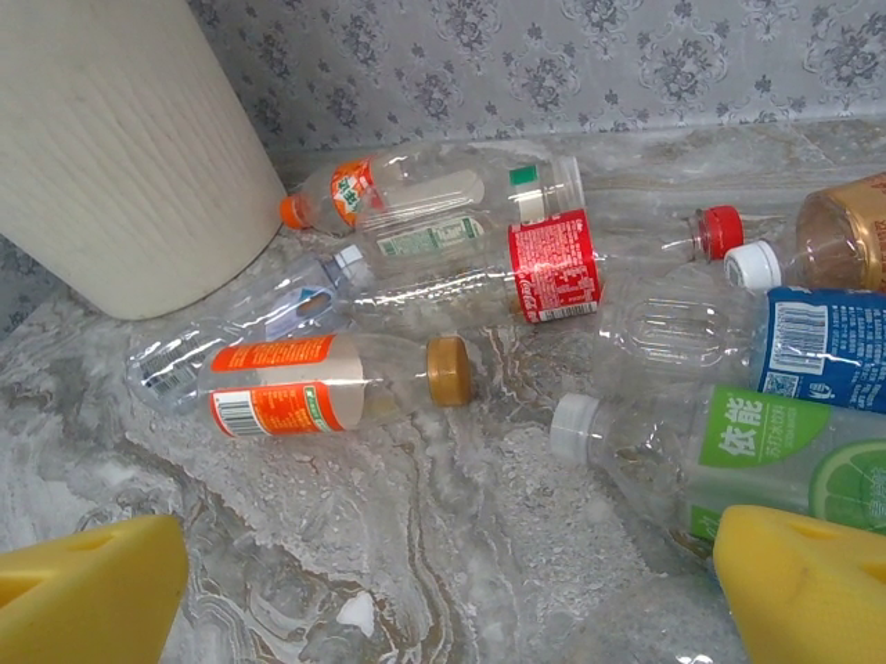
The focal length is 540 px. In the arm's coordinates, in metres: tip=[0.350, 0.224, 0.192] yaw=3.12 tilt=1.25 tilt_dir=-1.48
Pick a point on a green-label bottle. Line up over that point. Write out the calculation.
Green-label bottle: pixel (734, 458)
Where the gripper would land: below the image
Error right in the image ≈ 0.075 m
Error up in the image ≈ 0.067 m
Image right, in the arm's axes = (cos(yaw), sin(yaw)) = (cos(3.12), sin(3.12)) = (-1.000, 0.022)
Image up, in the arm's axes = (-sin(yaw), cos(yaw)) = (-0.022, -1.000)
Move = error right · image right + error up · image up = 0.075 · (-1.000, 0.022) + 0.067 · (-0.022, -1.000) = (-0.076, -0.065) m
Target = tip + move = (0.350, 0.224) + (-0.076, -0.065) = (0.274, 0.159) m
Length of the move = √((-0.076)² + (-0.065)²) = 0.100 m
Lined up already (within 0.02 m)? 0.100 ≥ 0.02, so no
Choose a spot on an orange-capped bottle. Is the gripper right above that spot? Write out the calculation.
Orange-capped bottle: pixel (362, 194)
Where the gripper would land: below the image
Error right in the image ≈ -0.108 m
Error up in the image ≈ 0.350 m
Image right, in the arm's axes = (cos(yaw), sin(yaw)) = (cos(3.12), sin(3.12)) = (-1.000, 0.022)
Image up, in the arm's axes = (-sin(yaw), cos(yaw)) = (-0.022, -1.000)
Move = error right · image right + error up · image up = -0.108 · (-1.000, 0.022) + 0.350 · (-0.022, -1.000) = (0.100, -0.352) m
Target = tip + move = (0.350, 0.224) + (0.100, -0.352) = (0.450, -0.128) m
Length of the move = √(0.100² + (-0.352)²) = 0.366 m
Lined up (within 0.02 m)? 0.366 ≥ 0.02, so no
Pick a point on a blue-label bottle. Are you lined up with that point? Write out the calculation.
Blue-label bottle: pixel (824, 347)
Where the gripper would land: below the image
Error right in the image ≈ 0.122 m
Error up in the image ≈ 0.104 m
Image right, in the arm's axes = (cos(yaw), sin(yaw)) = (cos(3.12), sin(3.12)) = (-1.000, 0.022)
Image up, in the arm's axes = (-sin(yaw), cos(yaw)) = (-0.022, -1.000)
Move = error right · image right + error up · image up = 0.122 · (-1.000, 0.022) + 0.104 · (-0.022, -1.000) = (-0.124, -0.101) m
Target = tip + move = (0.350, 0.224) + (-0.124, -0.101) = (0.226, 0.123) m
Length of the move = √((-0.124)² + (-0.101)²) = 0.160 m
Lined up (within 0.02 m)? 0.160 ≥ 0.02, so no
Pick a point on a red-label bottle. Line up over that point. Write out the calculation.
Red-label bottle: pixel (554, 264)
Where the gripper would land: below the image
Error right in the image ≈ 0.028 m
Error up in the image ≈ 0.199 m
Image right, in the arm's axes = (cos(yaw), sin(yaw)) = (cos(3.12), sin(3.12)) = (-1.000, 0.022)
Image up, in the arm's axes = (-sin(yaw), cos(yaw)) = (-0.022, -1.000)
Move = error right · image right + error up · image up = 0.028 · (-1.000, 0.022) + 0.199 · (-0.022, -1.000) = (-0.032, -0.198) m
Target = tip + move = (0.350, 0.224) + (-0.032, -0.198) = (0.318, 0.026) m
Length of the move = √((-0.032)² + (-0.198)²) = 0.201 m
Lined up already (within 0.02 m)? 0.201 ≥ 0.02, so no
